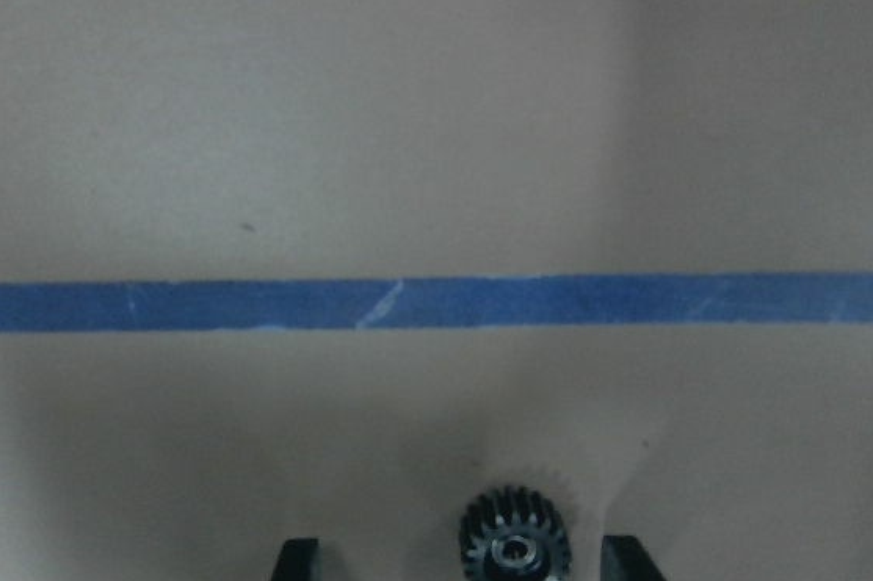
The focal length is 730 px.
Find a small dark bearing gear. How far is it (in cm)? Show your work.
Pixel: (514, 541)
Opposite edges: (461, 558), (567, 534)
Span in the image = √((567 - 461)² + (558 - 534)²) = 109 px
Real span ≈ 2.2 cm
Depth = focal length · real span / span in the image = 730 · 2.2 / 109 = 14.7 cm
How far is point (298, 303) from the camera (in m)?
0.139
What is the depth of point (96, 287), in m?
0.139
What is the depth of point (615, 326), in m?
0.140
